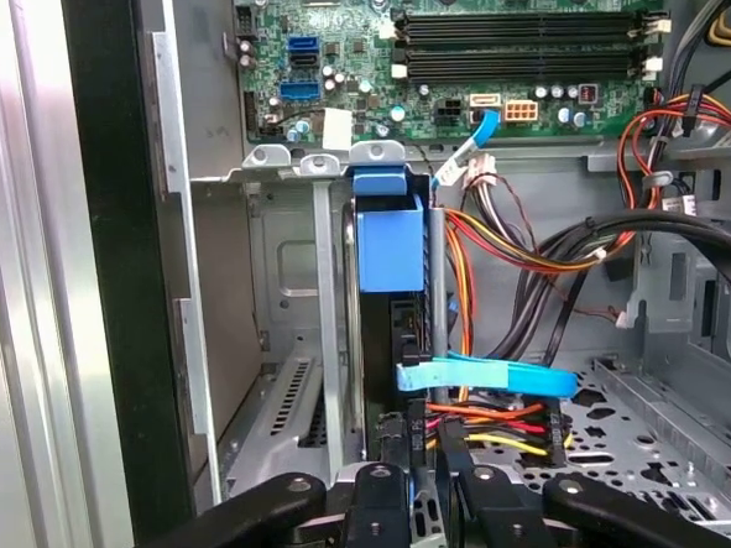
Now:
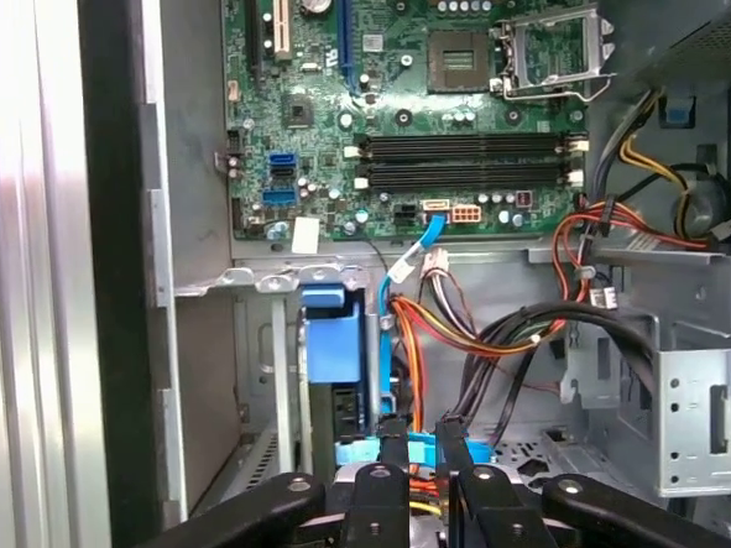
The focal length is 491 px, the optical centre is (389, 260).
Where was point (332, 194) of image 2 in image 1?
[362, 87]
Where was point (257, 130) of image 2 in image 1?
[272, 8]
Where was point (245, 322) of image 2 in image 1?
[262, 239]
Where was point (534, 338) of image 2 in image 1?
[600, 253]
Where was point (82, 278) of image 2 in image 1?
[74, 191]
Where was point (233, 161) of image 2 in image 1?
[244, 45]
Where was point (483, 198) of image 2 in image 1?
[541, 92]
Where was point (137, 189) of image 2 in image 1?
[135, 30]
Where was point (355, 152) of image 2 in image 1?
[392, 33]
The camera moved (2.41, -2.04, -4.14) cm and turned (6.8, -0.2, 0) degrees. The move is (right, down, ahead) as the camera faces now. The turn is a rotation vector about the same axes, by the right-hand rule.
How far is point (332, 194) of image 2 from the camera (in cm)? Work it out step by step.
In image 1: (362, 87)
Lens distortion: small
With the camera's turn undone = (362, 87) rotated by (-6.8, 0.2, 0) degrees = (365, 150)
Disparity in y = 150 - 194 = -44 px
Pixels from centre = 150 - 260 = -110 px
Depth = (focal length × move down - pixels from centre × move ahead) / disparity = (491 × (-2.04) - (-110) × (-4.14)) / (-44) = (-1001.64 - 455.4) / (-44) = -1457.04 / (-44) = 33.1 cm
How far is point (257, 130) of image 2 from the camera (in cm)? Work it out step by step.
In image 1: (272, 8)
Lens distortion: small
With the camera's turn undone = (272, 8) rotated by (-6.8, 0.2, 0) degrees = (280, 78)
Disparity in y = 78 - 130 = -52 px
Pixels from centre = 78 - 260 = -182 px
Depth = (focal length × move down - pixels from centre × move ahead) / disparity = (491 × (-2.04) - (-182) × (-4.14)) / (-52) = (-1001.64 - 753.48) / (-52) = -1755.12 / (-52) = 33.8 cm
